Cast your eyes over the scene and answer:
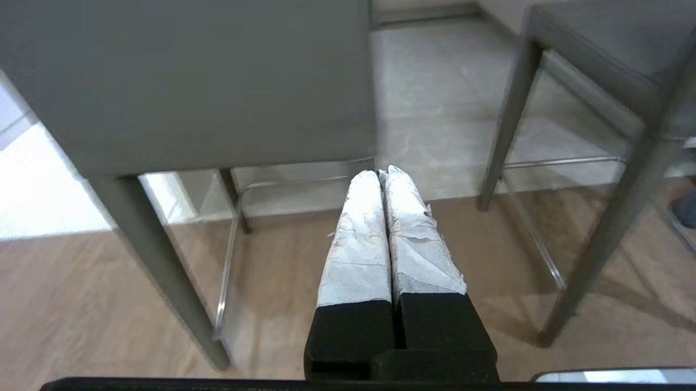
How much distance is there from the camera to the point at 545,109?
145.9cm

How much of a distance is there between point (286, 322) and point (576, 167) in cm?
105.8

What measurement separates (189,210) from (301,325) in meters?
0.550

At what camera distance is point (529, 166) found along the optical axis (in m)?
1.196

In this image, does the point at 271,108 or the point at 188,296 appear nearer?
the point at 271,108

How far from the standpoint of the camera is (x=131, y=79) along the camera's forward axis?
0.343 meters

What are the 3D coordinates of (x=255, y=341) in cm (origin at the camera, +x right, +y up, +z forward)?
(-21.7, -33.3, 81.8)

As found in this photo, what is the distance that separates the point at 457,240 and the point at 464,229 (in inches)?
1.98

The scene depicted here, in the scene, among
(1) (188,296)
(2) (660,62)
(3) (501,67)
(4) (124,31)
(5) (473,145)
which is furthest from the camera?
(3) (501,67)

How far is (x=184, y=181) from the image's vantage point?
1.060m

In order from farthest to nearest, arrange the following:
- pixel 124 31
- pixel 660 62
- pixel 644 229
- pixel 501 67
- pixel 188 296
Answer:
1. pixel 501 67
2. pixel 644 229
3. pixel 188 296
4. pixel 660 62
5. pixel 124 31

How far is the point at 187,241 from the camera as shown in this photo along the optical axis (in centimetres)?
105.8

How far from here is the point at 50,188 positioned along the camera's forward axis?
1.308 m

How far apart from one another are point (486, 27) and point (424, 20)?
16.84 inches

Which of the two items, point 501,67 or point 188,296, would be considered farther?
point 501,67

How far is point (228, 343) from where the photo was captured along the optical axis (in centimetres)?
82.1

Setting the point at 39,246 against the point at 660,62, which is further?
the point at 39,246

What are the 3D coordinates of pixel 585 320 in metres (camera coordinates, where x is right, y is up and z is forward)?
(0.542, -0.278, 0.796)

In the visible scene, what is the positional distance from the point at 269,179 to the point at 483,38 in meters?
1.618

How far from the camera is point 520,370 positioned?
0.730m

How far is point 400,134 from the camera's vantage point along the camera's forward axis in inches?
55.55

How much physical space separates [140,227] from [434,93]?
145.5 centimetres

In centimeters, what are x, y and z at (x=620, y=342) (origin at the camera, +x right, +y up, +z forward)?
(59.0, -31.2, 75.5)
